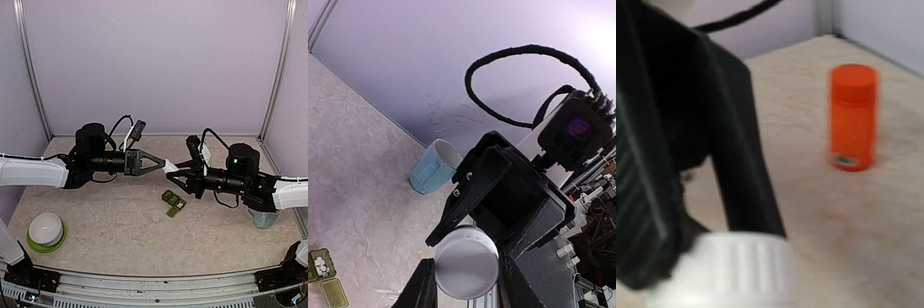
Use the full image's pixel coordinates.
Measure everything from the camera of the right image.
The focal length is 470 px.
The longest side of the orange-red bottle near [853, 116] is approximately 0.116 m.
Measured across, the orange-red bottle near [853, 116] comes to 0.049 m.
